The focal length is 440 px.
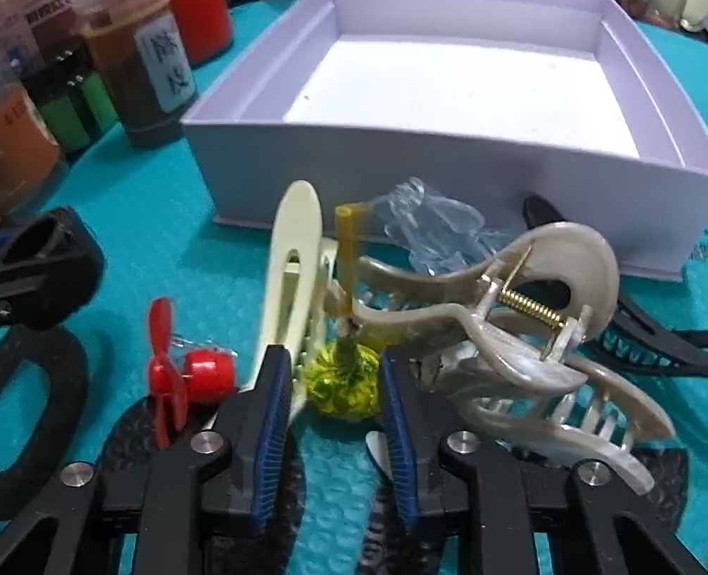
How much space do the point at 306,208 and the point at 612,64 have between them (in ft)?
0.823

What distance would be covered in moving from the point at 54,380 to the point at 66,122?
20.2cm

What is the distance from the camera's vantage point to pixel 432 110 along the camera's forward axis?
0.784 feet

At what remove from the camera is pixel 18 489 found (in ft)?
0.411

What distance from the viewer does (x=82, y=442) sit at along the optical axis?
141 mm

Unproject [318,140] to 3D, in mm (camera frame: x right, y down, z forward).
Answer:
(-13, -52, 150)

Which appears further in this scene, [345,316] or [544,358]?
[345,316]

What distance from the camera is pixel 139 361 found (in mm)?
162

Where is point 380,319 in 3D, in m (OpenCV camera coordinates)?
(0.007, 0.009, 0.118)

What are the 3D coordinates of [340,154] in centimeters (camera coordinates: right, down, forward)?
(-0.5, -4.8, 15.3)

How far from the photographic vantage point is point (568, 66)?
26.0 centimetres

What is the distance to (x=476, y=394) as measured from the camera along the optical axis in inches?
4.41

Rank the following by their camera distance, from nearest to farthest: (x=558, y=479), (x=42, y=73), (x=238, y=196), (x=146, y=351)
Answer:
(x=558, y=479)
(x=146, y=351)
(x=238, y=196)
(x=42, y=73)

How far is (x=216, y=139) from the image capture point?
161mm

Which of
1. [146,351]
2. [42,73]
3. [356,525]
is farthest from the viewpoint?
[42,73]

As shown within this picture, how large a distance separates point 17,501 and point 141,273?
4.83 inches

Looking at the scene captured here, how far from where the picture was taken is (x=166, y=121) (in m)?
0.241

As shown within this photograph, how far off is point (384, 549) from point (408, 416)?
59 mm

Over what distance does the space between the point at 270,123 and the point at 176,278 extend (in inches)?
3.29

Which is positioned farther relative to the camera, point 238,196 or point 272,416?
point 238,196

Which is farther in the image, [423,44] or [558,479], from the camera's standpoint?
[423,44]

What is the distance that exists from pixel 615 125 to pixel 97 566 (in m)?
0.295

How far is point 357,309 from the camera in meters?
0.123
